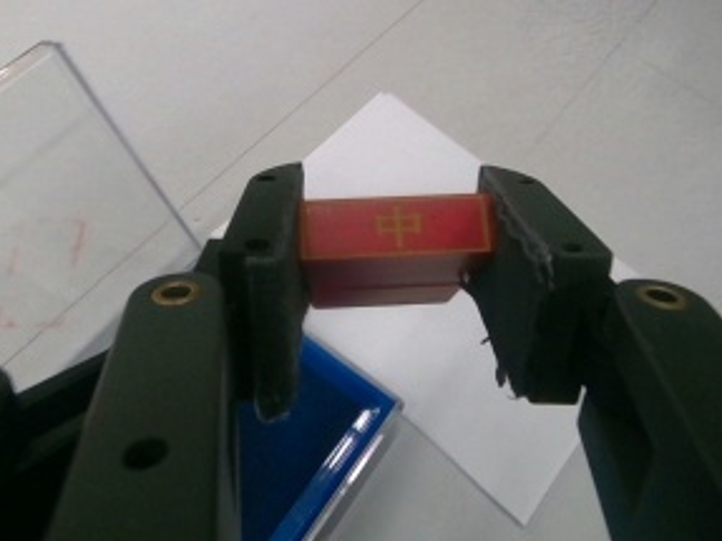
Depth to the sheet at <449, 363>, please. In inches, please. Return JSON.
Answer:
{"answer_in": 7.8}
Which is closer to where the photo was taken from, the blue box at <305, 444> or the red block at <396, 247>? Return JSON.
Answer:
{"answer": "red block"}
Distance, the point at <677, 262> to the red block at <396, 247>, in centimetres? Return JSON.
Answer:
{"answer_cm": 17.7}
